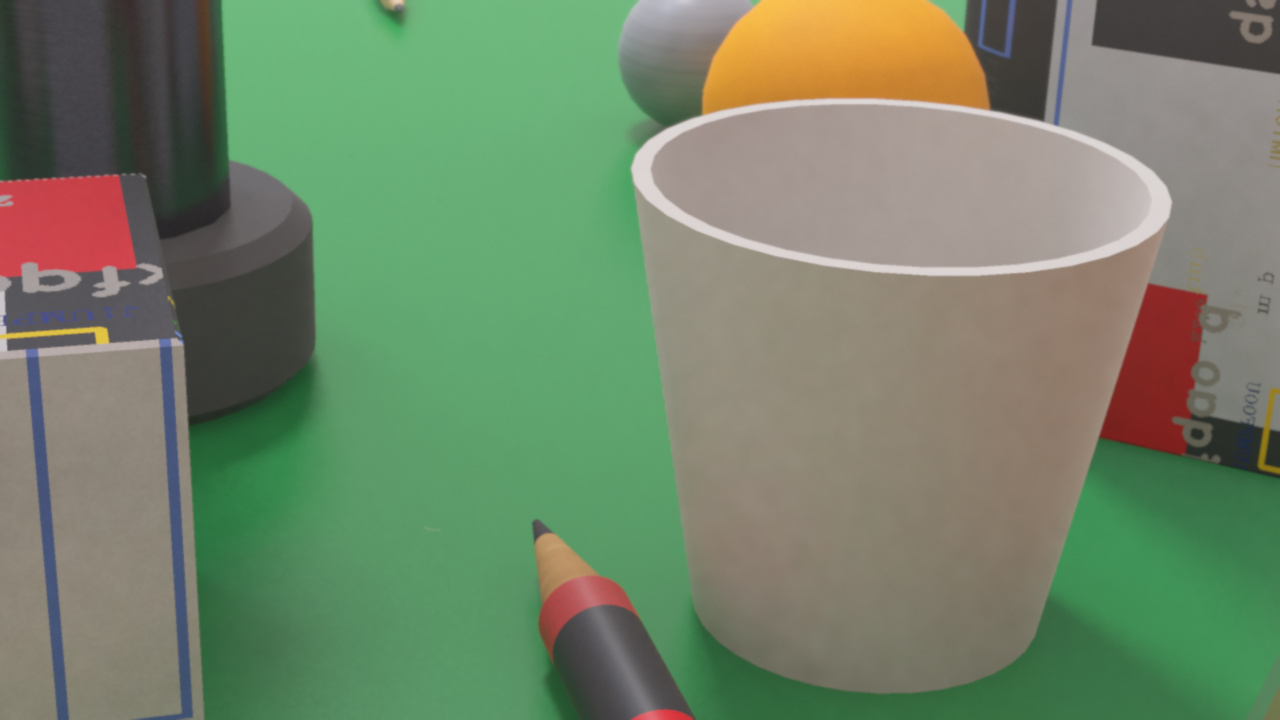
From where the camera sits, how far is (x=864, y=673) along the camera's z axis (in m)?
0.357

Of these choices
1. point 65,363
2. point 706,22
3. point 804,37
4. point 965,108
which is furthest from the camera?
point 706,22

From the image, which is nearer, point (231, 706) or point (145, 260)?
point (145, 260)

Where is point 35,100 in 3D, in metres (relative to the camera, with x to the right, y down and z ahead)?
(-0.115, -0.050, 0.424)

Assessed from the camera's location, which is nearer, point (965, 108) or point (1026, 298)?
point (1026, 298)

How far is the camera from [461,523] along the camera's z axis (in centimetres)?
40.7

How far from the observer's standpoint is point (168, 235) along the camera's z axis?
438mm

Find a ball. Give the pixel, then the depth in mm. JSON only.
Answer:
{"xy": [674, 53], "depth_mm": 601}

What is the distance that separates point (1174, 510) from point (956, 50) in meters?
0.142

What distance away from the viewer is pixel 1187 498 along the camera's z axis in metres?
0.426

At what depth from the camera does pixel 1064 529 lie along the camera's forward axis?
0.362 meters

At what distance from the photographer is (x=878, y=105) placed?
391 millimetres

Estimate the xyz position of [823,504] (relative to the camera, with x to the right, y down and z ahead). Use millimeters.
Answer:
(28, 22, 340)

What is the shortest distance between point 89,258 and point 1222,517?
217mm

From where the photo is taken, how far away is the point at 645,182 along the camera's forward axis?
1.144 feet

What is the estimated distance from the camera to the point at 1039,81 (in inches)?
22.53

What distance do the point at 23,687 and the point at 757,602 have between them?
115 millimetres

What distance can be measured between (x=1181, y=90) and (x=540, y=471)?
14.1cm
